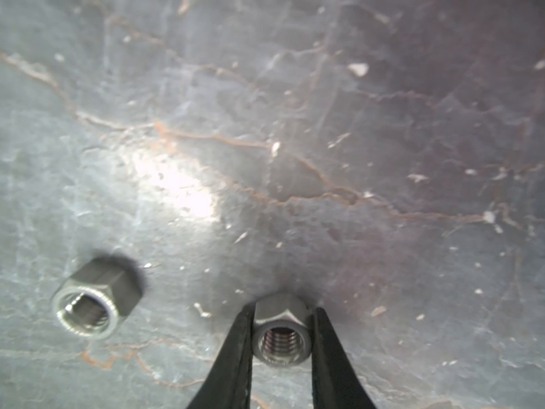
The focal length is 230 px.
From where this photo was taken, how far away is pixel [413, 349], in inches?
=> That's 4 inches.
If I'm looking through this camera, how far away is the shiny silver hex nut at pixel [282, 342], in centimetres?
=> Its depth is about 9 centimetres.
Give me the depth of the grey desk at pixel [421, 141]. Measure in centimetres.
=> Looks like 8 centimetres.
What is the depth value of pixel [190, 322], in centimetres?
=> 10 centimetres, roughly.
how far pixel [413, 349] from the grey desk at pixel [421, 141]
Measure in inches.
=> About 3 inches, straight-line.
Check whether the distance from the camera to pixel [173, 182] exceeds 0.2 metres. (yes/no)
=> no
